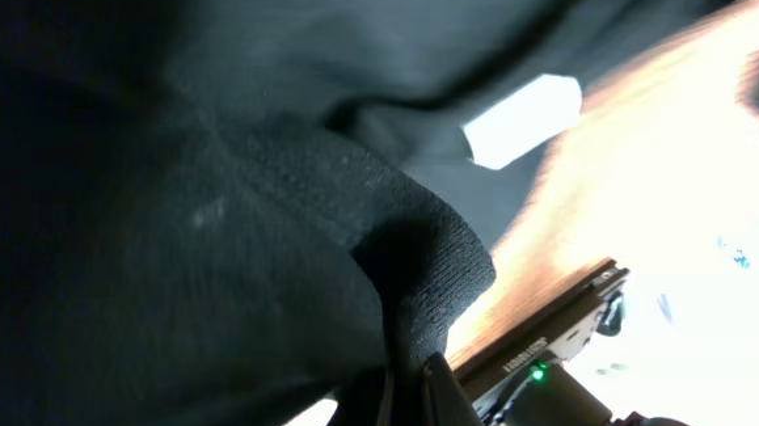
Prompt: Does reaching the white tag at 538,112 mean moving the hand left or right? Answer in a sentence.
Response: Pretty sure it's right.

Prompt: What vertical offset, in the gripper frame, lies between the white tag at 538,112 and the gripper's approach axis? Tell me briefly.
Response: 25 mm up in the tool frame.

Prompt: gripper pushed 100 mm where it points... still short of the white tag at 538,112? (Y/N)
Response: Y.

